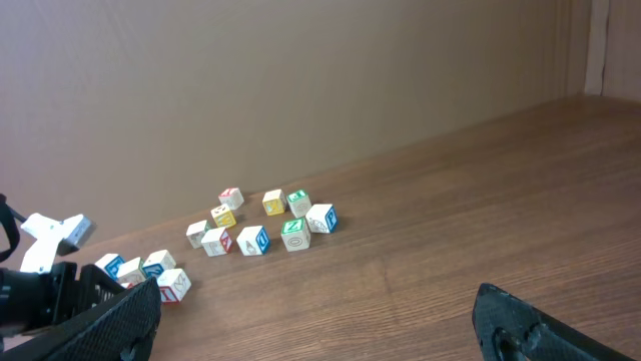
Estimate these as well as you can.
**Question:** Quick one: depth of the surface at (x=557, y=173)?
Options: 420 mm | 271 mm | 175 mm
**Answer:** 420 mm

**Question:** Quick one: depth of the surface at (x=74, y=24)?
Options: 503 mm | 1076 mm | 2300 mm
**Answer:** 503 mm

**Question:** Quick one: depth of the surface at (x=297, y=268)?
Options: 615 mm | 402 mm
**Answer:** 402 mm

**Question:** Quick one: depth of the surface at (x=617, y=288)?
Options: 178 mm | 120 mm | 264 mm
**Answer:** 264 mm

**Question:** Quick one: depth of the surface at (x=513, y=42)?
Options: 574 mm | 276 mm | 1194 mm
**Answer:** 574 mm

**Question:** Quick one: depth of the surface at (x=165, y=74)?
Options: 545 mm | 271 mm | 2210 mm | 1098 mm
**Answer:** 545 mm

